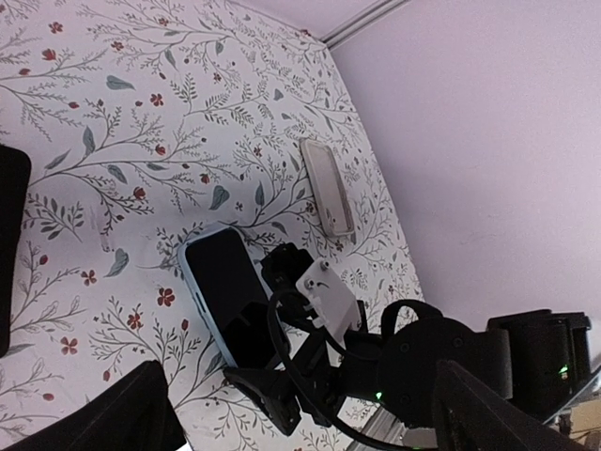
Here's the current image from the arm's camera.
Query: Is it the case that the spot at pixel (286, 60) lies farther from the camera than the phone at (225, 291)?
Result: yes
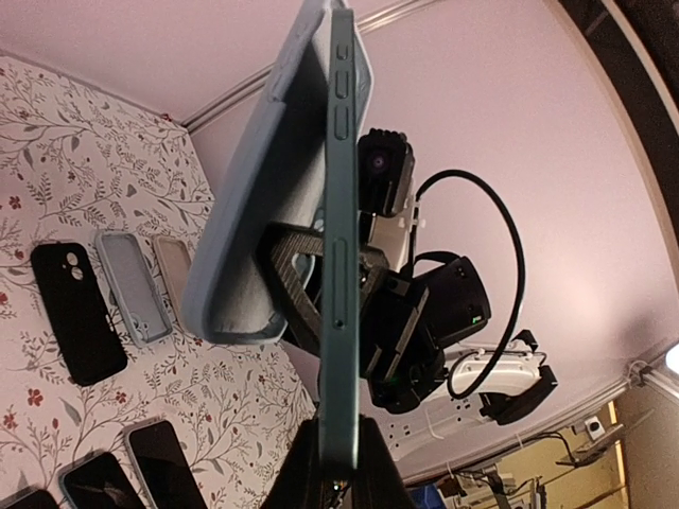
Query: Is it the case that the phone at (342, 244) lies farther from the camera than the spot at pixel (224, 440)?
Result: no
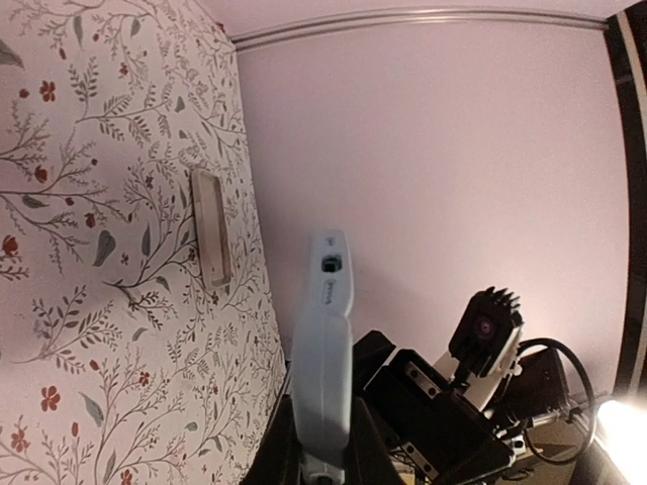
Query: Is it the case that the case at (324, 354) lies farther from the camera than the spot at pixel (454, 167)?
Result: no
